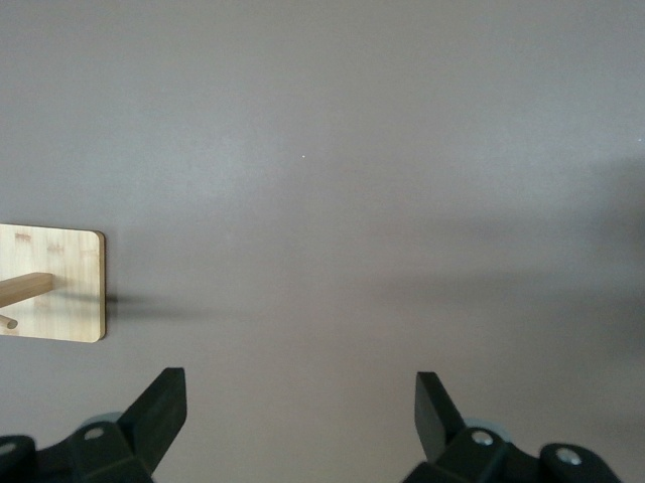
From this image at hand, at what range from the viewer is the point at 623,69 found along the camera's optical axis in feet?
1.603

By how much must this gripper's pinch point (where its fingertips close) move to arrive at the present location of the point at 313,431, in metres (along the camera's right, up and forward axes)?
(-0.007, -0.209, 0.403)

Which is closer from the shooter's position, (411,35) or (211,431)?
(411,35)

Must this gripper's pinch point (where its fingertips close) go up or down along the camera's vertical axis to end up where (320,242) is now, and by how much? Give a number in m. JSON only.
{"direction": "up", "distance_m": 0.067}

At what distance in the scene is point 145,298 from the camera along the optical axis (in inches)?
21.63

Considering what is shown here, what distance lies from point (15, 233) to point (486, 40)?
67.5 centimetres

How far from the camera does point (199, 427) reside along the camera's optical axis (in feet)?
1.880

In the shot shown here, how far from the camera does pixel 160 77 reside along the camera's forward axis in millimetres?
508

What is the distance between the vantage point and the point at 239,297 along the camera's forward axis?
0.545 metres

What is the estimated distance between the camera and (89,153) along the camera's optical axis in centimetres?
52.5

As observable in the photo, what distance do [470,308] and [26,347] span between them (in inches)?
25.16

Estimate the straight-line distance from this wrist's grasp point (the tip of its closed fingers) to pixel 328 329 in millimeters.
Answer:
386

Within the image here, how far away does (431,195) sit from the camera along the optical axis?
0.517 m

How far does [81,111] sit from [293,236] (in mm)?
330

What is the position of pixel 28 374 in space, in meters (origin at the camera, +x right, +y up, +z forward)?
(-0.438, -0.191, 0.571)

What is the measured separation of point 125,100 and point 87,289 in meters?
0.264

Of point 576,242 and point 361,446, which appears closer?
point 576,242

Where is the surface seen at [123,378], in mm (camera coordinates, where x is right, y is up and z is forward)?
(-296, -195, 567)

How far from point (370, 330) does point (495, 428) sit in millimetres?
232

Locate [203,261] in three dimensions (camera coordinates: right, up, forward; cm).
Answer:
(-16.9, -2.1, 53.9)

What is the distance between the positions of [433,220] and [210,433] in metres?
0.446

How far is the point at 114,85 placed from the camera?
512mm

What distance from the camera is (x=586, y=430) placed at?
553 millimetres

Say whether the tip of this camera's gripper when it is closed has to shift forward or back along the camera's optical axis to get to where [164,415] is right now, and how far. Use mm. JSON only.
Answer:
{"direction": "back", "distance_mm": 31}

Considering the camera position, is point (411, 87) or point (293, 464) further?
point (293, 464)
